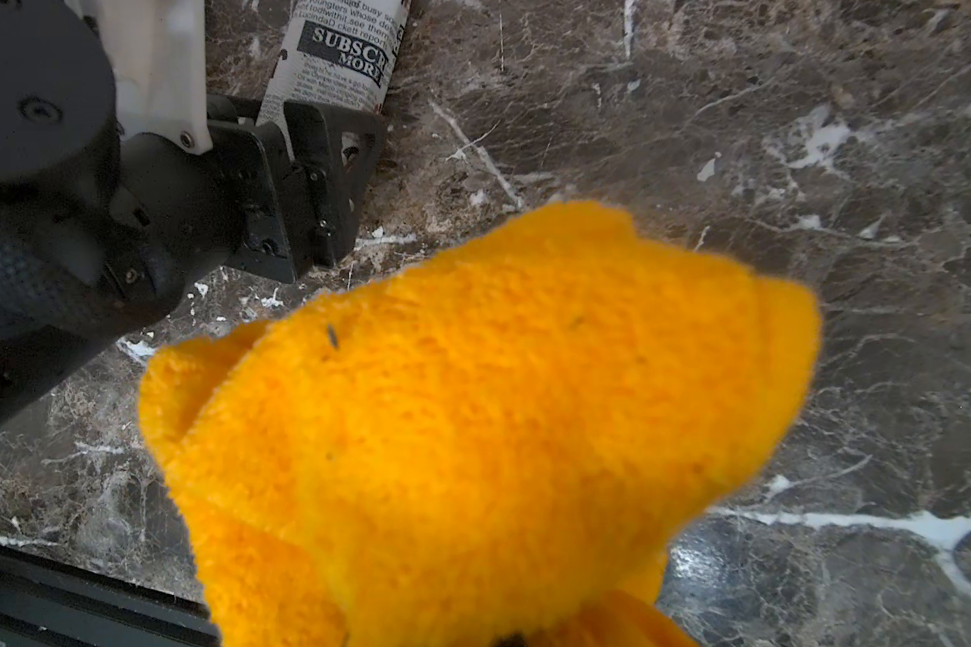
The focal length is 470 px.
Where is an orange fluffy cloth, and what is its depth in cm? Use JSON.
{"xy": [443, 455], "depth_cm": 6.3}
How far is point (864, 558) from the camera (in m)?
0.202
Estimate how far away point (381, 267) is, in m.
0.275
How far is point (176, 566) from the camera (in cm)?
31.2
